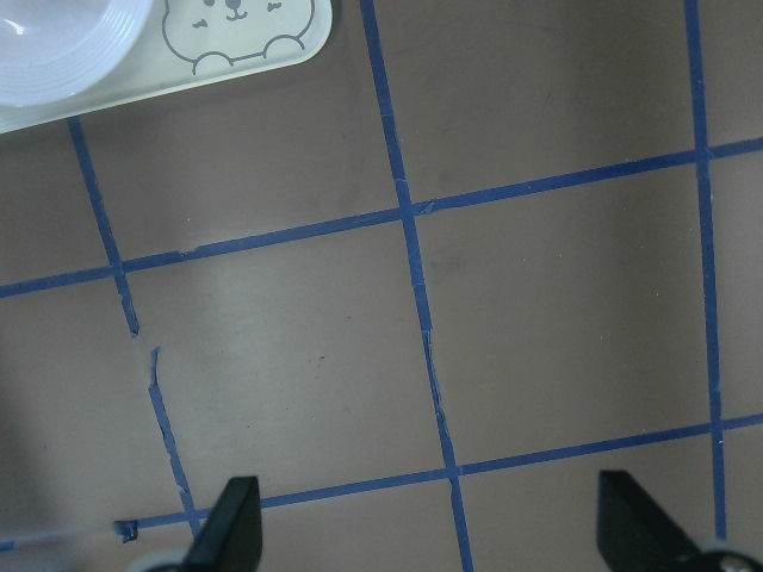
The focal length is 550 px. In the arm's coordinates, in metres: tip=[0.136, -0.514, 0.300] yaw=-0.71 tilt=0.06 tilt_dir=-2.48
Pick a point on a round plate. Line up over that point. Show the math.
Round plate: at (60, 47)
Where the gripper would land: (403, 291)
Offset right in the picture ~ -0.257 m
Offset up in the picture ~ 0.199 m
Picture right, in the arm's axes = (cos(yaw), sin(yaw)) = (cos(-0.71), sin(-0.71)) = (0.758, -0.652)
Picture up, in the arm's axes = (-sin(yaw), cos(yaw)) = (0.652, 0.758)
Move = offset right * picture right + offset up * picture up = -0.257 * (0.758, -0.652) + 0.199 * (0.652, 0.758) = (-0.065, 0.318) m
Goal = tip + move = (0.136, -0.514) + (-0.065, 0.318) = (0.071, -0.196) m
Length of the move = sqrt((-0.065)**2 + 0.318**2) = 0.325 m
Already lined up (within 0.02 m)? 0.325 >= 0.02, so no
